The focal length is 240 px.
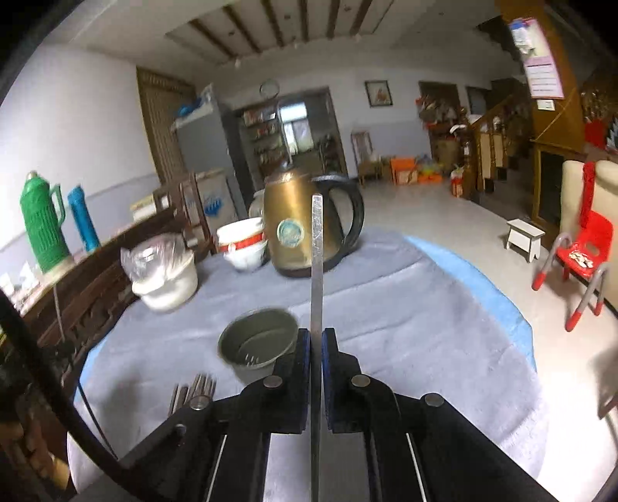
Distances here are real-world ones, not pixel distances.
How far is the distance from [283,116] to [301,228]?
4689 millimetres

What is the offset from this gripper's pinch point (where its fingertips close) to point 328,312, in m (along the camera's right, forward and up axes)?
(0.027, 0.289, -0.036)

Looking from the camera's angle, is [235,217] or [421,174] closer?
[235,217]

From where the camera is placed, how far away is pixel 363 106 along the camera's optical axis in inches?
142.79

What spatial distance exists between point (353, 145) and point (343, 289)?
14.307ft

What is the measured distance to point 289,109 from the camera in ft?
12.769

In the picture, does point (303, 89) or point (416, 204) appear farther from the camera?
point (303, 89)

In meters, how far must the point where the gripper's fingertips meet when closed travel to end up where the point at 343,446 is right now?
0.177

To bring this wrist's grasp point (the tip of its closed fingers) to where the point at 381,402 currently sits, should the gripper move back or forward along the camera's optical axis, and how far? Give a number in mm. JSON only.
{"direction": "back", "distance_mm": 61}

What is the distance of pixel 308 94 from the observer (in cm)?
352.1

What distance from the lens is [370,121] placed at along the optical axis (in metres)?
3.769

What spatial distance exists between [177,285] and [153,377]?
0.205m

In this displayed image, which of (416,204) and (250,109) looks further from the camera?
(250,109)

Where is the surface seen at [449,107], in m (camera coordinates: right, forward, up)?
(2.863, 3.473, 3.447)

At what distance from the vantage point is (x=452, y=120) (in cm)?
360.5

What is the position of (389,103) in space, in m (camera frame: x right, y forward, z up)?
(1.475, 3.560, 3.247)

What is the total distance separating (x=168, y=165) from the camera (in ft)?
7.170

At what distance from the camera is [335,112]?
370.8cm

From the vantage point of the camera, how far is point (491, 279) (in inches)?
47.99

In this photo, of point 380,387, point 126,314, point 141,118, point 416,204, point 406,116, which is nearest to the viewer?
point 380,387

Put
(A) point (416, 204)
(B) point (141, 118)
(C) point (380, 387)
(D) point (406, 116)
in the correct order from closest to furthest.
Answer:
(C) point (380, 387)
(B) point (141, 118)
(A) point (416, 204)
(D) point (406, 116)

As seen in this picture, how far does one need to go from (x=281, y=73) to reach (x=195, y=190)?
363.4 centimetres

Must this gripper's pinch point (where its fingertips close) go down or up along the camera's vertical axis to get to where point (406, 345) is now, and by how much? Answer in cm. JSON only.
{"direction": "down", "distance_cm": 6.9}

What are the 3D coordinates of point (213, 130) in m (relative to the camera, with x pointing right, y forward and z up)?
(-1.183, 2.280, 1.681)

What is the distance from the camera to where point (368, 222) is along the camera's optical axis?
245.9 cm

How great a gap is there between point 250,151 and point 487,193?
3.663m

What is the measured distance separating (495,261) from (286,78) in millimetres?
4414
